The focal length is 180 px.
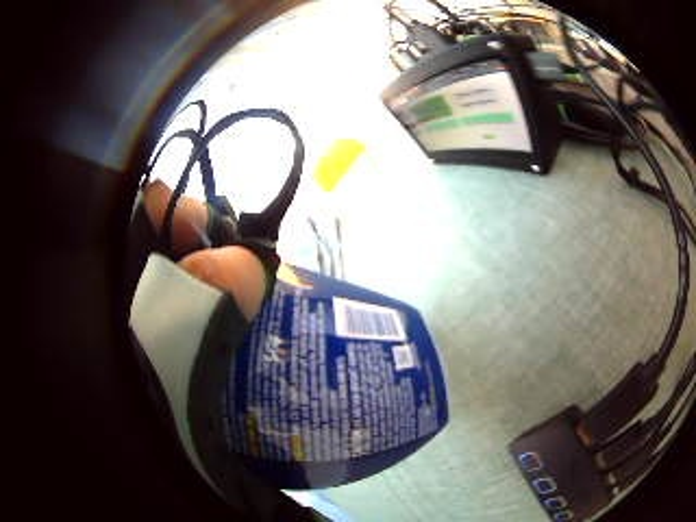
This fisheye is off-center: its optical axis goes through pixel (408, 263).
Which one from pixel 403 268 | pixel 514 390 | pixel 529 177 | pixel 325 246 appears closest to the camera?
pixel 514 390

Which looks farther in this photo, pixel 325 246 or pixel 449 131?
pixel 325 246

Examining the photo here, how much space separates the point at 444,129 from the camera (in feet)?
0.400

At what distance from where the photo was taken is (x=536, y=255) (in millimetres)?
90

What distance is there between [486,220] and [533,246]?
0.042 metres

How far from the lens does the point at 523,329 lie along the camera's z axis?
3.28 inches

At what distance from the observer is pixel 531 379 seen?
0.069m

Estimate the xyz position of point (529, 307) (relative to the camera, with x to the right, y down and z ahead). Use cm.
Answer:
(7.0, 2.6, 8.5)

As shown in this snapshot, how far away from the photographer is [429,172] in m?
0.190

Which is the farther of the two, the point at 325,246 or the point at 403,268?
the point at 325,246

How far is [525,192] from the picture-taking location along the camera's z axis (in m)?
0.105

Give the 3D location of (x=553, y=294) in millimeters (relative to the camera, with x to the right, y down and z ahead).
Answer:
(81, 18, 77)

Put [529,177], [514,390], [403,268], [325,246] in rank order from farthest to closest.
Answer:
[325,246], [403,268], [529,177], [514,390]

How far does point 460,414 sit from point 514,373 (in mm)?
46

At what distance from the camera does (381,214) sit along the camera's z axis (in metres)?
0.221

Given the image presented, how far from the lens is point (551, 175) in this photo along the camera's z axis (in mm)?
91

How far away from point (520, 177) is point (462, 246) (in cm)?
7.5

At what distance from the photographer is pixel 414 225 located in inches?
6.82

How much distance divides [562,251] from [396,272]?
13.5 centimetres

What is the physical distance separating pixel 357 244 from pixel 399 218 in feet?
0.247

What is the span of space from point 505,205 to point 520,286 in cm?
6.1

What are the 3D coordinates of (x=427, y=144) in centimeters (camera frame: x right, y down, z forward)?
(2.0, -12.2, 15.7)

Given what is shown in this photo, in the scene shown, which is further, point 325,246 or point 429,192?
point 325,246
